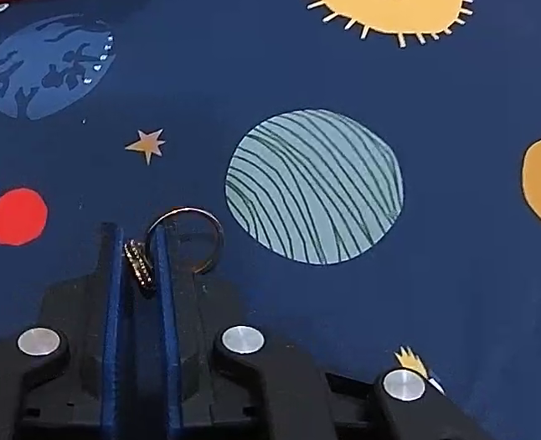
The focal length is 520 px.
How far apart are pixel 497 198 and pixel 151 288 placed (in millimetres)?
99

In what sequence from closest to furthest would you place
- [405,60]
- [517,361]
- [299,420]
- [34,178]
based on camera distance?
1. [299,420]
2. [517,361]
3. [34,178]
4. [405,60]

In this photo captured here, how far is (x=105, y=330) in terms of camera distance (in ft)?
0.29

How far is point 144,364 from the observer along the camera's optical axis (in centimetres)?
12.2

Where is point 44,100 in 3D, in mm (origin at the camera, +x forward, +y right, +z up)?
(161, -76, 40)

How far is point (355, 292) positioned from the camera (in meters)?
0.13

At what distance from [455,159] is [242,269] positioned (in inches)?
2.78

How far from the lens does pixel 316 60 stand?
0.547ft

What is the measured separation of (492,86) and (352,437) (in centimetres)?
12.8

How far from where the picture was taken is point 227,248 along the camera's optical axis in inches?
5.38

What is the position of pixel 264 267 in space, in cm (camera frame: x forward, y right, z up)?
(13.4, -0.1, -1.2)

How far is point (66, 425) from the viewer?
71mm

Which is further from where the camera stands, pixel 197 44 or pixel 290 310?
pixel 197 44

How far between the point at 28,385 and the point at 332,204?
9.3 cm

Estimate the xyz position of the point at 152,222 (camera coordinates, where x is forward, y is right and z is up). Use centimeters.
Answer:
(14.0, -3.2, -0.1)

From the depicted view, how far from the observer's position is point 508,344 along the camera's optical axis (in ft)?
0.40

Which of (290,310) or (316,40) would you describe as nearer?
(290,310)

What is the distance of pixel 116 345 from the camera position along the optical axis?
88 millimetres

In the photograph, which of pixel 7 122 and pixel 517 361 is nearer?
pixel 517 361

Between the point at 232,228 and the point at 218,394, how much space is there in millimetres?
65

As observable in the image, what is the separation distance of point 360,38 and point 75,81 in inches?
3.96

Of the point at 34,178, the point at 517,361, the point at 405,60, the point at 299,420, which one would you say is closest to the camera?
the point at 299,420

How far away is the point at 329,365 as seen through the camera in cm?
12.2
